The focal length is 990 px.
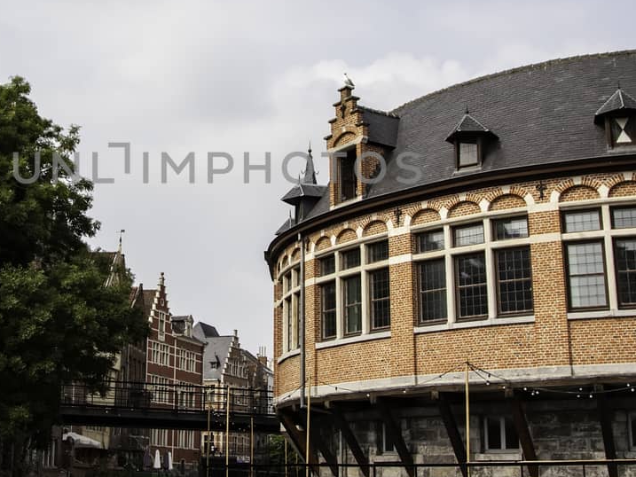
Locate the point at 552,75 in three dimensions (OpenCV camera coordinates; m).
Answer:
(6.48, -4.56, 28.18)

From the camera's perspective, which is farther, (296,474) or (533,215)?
(296,474)

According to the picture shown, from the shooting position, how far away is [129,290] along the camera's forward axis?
3576 centimetres

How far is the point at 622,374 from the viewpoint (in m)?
23.2

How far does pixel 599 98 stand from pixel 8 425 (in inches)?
770

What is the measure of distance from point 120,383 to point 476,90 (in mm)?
20805

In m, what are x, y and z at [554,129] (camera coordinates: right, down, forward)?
(6.05, -2.85, 26.16)

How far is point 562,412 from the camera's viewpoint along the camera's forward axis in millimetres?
24603

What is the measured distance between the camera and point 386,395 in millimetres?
26060

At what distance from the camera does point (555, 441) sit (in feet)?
80.8

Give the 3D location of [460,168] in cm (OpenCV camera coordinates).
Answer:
(371, -187, 2647)

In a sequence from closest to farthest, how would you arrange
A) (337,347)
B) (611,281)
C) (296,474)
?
1. (611,281)
2. (337,347)
3. (296,474)

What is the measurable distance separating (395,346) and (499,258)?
3.60 meters

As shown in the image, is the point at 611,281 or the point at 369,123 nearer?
the point at 611,281

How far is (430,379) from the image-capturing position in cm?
2539

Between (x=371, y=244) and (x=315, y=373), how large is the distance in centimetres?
431

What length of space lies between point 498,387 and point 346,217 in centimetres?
711

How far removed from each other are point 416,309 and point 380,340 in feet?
4.86

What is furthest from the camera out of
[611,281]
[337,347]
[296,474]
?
[296,474]

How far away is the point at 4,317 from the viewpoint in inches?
1170

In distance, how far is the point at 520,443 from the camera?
2481cm

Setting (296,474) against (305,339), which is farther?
(296,474)

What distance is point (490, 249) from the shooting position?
83.2ft
